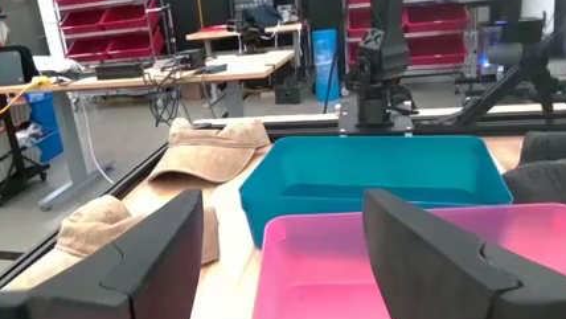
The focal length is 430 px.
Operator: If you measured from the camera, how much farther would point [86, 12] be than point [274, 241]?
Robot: approx. 473.7 centimeters
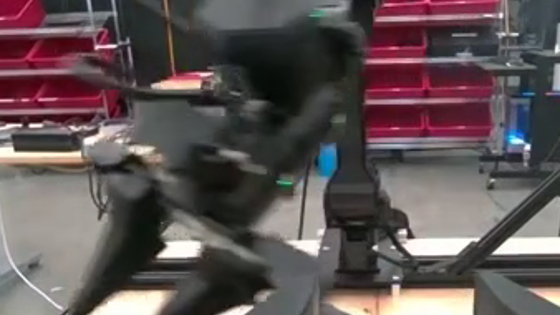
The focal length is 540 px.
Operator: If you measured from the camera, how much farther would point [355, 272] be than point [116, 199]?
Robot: approx. 43.2 centimeters
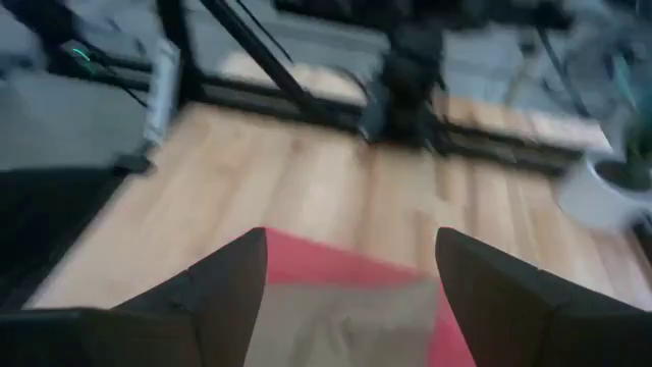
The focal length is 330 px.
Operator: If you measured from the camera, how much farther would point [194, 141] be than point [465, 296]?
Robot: approx. 42.8 centimeters
